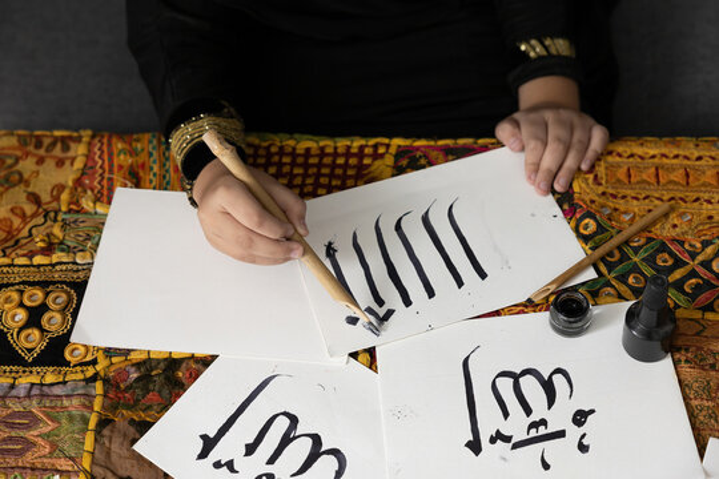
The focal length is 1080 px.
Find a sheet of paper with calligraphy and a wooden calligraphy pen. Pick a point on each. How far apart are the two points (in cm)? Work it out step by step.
Sheet of paper with calligraphy: pixel (436, 246), depth ~ 109.2 cm
Wooden calligraphy pen: pixel (280, 214), depth ~ 104.7 cm
Offset across the image ~ 15.7 cm
Depth offset = 109.2 - 104.7 = 4.5 cm
Distance = sqrt(offset across the image**2 + depth offset**2) = sqrt(15.7**2 + 4.5**2) = 16.3 cm
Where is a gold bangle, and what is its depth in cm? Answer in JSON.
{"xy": [195, 137], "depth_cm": 115.9}
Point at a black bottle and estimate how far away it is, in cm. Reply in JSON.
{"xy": [650, 322], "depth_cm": 95.3}
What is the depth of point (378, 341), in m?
1.020
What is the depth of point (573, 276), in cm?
104.9
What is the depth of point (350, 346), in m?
1.018
